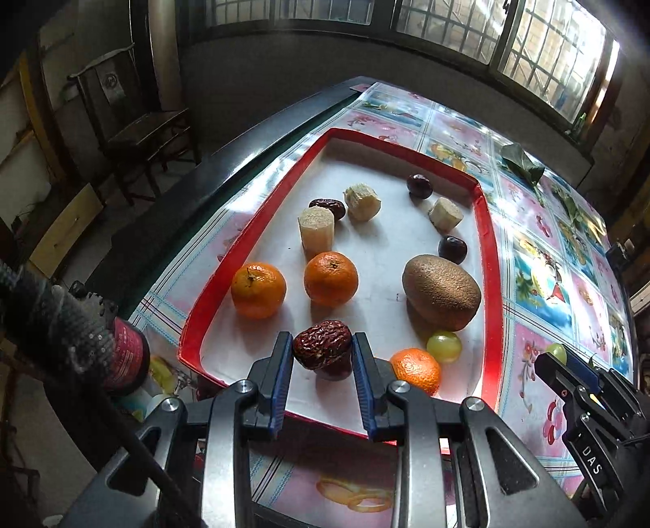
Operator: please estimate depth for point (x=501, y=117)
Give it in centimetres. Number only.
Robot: 83.3
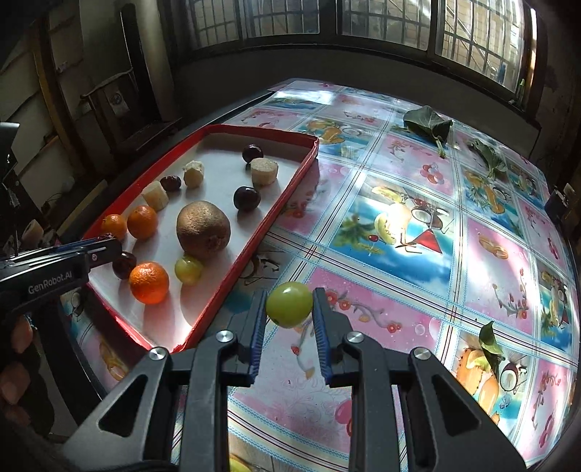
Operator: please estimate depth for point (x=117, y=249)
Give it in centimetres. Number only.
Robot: 15.9
